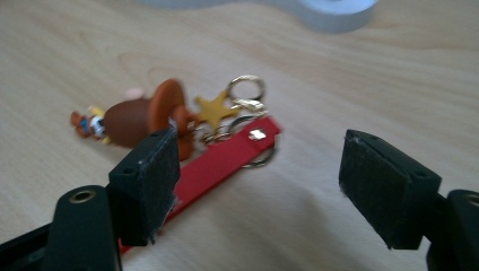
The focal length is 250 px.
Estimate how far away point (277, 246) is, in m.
0.111
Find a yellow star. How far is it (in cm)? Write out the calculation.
Location: (214, 112)
Opposite edges: (200, 120), (226, 96)
Span in the image = sqrt((226 - 200)**2 + (120 - 96)**2) = 35 px
Actual span ~ 2.2 cm
Distance from the camera = focal length * actual span / span in the image = 250 * 2.2 / 35 = 15.7 cm
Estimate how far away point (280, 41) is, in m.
0.174
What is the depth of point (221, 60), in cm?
16.8
